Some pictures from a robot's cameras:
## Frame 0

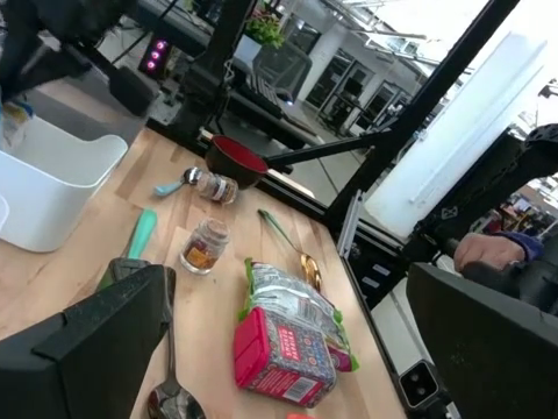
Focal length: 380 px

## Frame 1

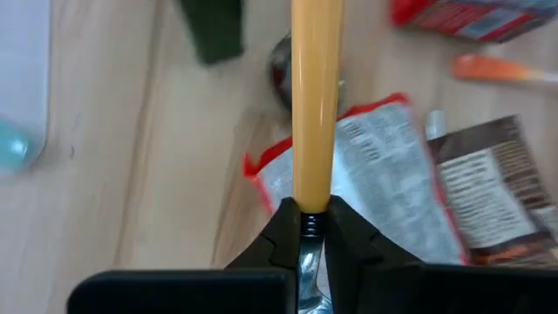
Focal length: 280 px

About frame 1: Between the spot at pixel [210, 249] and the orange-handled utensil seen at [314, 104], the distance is 125 mm.
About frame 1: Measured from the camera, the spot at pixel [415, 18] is 174 mm away.
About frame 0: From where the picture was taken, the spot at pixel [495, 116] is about 3421 mm away.
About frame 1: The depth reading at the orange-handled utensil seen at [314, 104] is 91 mm.
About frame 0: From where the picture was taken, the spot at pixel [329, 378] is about 340 mm away.
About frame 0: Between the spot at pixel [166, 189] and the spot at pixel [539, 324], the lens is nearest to the spot at pixel [539, 324].
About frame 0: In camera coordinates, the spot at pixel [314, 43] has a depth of 3667 mm.
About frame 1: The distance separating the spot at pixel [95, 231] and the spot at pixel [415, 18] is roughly 234 mm.
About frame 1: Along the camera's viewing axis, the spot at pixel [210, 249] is 176 mm out.
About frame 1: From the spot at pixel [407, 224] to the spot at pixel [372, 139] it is 47 mm.
